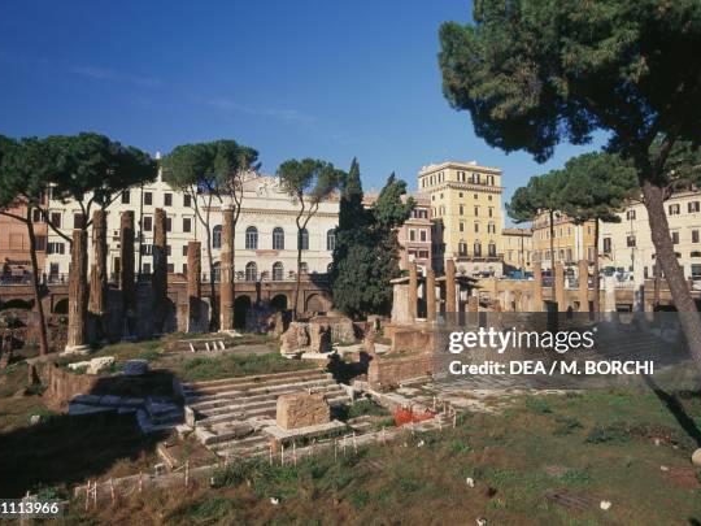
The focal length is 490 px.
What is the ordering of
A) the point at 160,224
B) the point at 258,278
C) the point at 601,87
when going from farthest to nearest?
the point at 258,278
the point at 160,224
the point at 601,87

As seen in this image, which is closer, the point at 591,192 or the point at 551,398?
the point at 551,398

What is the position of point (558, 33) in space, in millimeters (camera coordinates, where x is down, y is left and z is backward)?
(-4644, -4214, -9887)

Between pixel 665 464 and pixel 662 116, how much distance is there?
7.20 m

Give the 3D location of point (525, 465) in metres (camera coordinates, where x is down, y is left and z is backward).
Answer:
(3.87, -3.34, -9.37)

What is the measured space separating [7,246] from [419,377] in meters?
38.0

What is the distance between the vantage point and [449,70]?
12.8 metres

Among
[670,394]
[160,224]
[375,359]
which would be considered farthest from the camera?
[160,224]

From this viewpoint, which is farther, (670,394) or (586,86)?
(670,394)

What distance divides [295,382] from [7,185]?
55.7 ft

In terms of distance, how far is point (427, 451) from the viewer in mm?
10222

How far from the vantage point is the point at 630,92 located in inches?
439

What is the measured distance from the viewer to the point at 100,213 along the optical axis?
21783 mm

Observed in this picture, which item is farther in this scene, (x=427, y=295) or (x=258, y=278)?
(x=258, y=278)

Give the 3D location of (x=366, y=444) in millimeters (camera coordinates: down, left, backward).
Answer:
(3997, -361, -10853)

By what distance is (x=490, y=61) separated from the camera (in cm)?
1132

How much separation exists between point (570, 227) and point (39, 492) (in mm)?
54475

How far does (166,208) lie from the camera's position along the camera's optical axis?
4523 centimetres

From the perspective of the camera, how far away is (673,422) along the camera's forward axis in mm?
11569

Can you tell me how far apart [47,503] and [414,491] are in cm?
574

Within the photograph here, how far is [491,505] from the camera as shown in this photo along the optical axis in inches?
301

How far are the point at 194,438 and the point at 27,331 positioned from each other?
17.4m

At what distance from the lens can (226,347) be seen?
20.8 m
